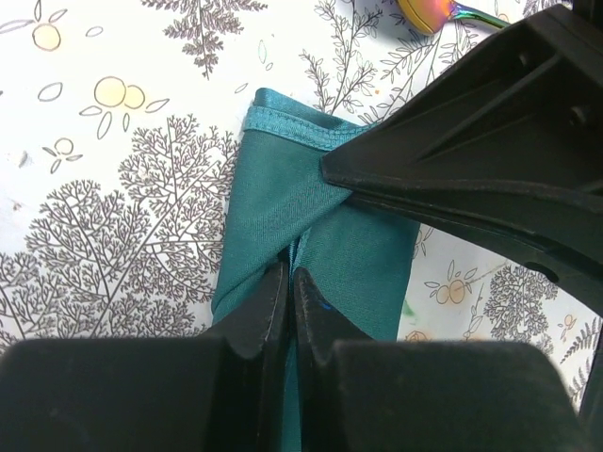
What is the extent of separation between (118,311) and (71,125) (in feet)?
0.217

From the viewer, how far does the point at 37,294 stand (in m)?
0.122

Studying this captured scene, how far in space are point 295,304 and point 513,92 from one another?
0.085 m

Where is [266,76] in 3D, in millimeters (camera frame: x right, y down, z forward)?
(-11, -62, 150)

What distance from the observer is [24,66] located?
11.8 centimetres

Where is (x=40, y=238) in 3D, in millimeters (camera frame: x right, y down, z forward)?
(-84, 3, 121)

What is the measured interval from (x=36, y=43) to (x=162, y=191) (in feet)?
0.200

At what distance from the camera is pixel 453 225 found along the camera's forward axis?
11.8 cm

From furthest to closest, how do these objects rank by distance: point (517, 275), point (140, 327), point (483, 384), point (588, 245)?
1. point (517, 275)
2. point (140, 327)
3. point (588, 245)
4. point (483, 384)

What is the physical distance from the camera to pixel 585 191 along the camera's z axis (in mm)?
81

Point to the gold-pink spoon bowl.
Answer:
[426, 12]

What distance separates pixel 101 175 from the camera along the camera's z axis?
0.128 m

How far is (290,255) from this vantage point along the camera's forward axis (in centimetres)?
13.8

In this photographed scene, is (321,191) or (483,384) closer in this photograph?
(483,384)

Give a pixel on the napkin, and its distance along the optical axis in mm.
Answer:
(282, 188), 139 mm

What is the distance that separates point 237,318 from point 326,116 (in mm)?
96

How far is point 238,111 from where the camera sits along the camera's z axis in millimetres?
146

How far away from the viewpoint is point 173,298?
0.139 metres

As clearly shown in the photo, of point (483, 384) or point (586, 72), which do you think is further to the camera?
point (586, 72)
